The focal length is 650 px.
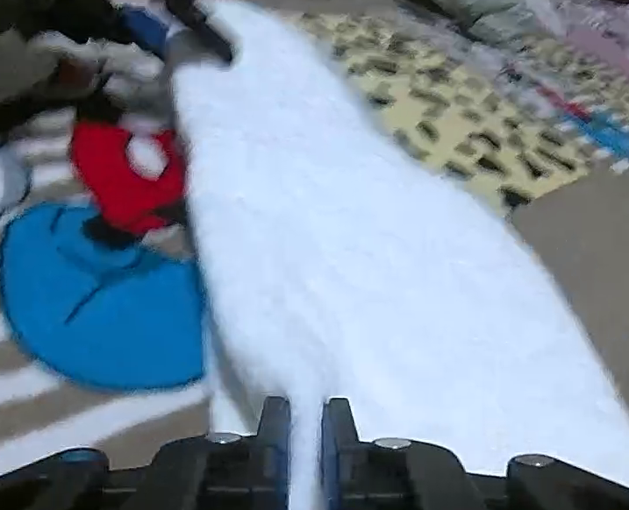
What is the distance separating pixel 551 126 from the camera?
0.591 metres

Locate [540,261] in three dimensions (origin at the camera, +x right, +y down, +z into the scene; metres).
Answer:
(0.128, 0.004, 0.356)

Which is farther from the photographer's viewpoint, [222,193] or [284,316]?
[222,193]

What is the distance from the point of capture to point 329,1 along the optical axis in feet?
2.262

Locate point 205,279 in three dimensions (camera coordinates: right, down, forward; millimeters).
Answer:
(-38, 9, 225)

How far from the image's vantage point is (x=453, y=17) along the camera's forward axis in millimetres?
871

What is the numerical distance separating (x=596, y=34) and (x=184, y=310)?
1184 millimetres

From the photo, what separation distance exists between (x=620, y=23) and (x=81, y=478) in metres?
1.357

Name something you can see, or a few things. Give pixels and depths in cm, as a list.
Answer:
- long white fleecy garment (358, 237): 25.5 cm

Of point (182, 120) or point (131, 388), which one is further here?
point (182, 120)

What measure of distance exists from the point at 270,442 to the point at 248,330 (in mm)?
98

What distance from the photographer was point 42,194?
0.805 feet

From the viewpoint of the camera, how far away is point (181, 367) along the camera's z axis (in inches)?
8.09

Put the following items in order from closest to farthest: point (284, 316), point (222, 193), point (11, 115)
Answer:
point (284, 316), point (222, 193), point (11, 115)

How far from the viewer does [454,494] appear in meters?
0.080

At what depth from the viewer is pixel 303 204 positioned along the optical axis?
0.262 meters

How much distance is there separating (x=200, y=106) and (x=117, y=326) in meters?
0.129

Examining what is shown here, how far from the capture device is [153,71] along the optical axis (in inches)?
14.54
